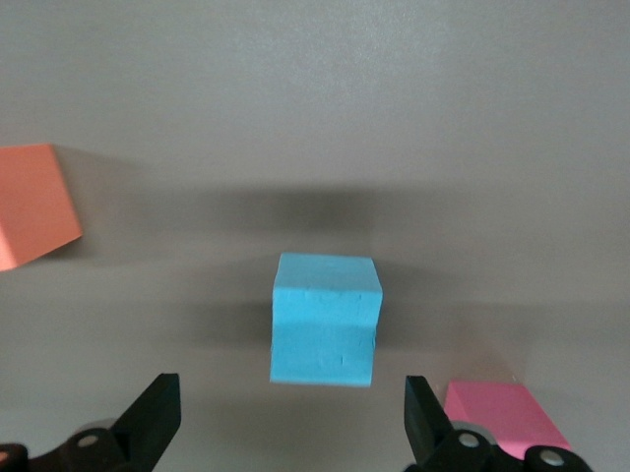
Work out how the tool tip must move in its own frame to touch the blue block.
That's 0.6in right, 1.2in up and 1.5in forward.
